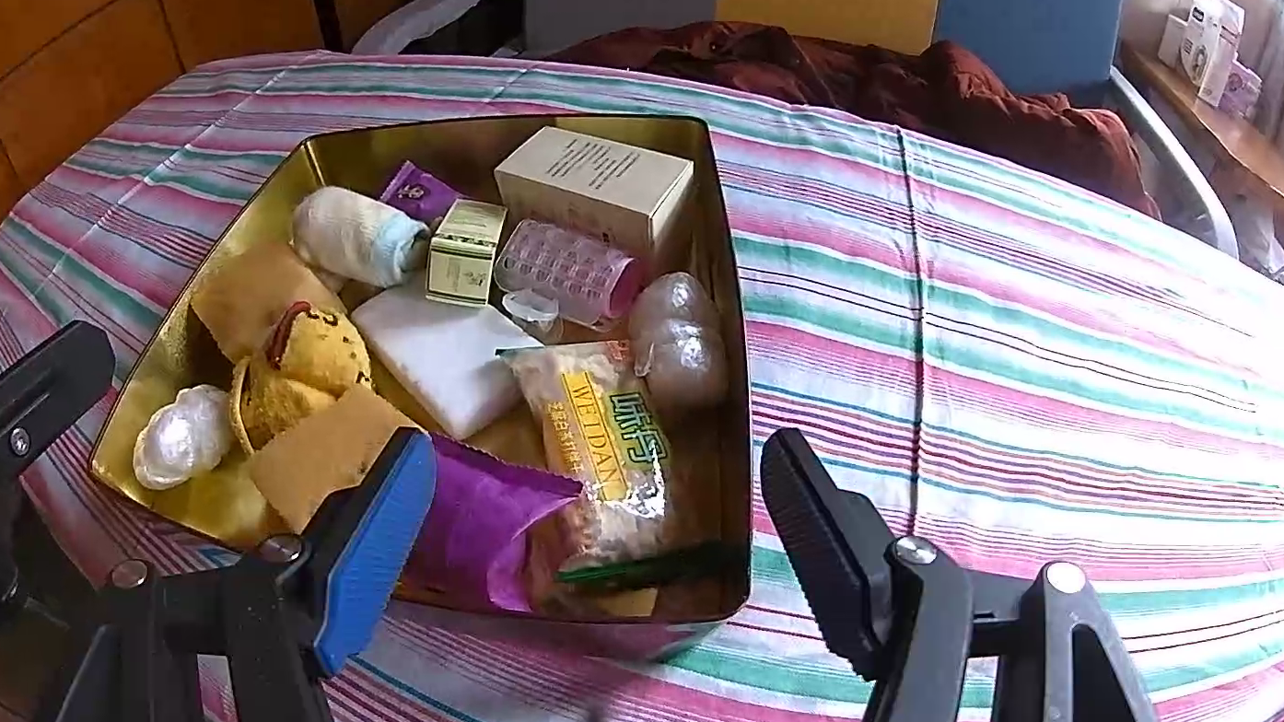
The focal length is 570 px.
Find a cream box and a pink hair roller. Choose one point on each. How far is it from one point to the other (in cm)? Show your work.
Cream box: at (601, 182), depth ≈ 28.1 cm
Pink hair roller: at (564, 270), depth ≈ 27.1 cm
Gap across the image ≈ 4.7 cm
Depth gap = 28.1 - 27.1 = 1.0 cm
Distance = sqrt(gap across the image^2 + depth gap^2) = sqrt(4.7^2 + 1.0^2) = 4.8 cm
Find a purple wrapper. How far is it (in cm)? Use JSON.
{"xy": [490, 514], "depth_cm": 16.6}
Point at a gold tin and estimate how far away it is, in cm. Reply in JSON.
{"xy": [725, 284], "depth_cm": 23.9}
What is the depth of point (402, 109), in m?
0.478
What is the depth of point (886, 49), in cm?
74.6
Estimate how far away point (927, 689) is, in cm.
4.4
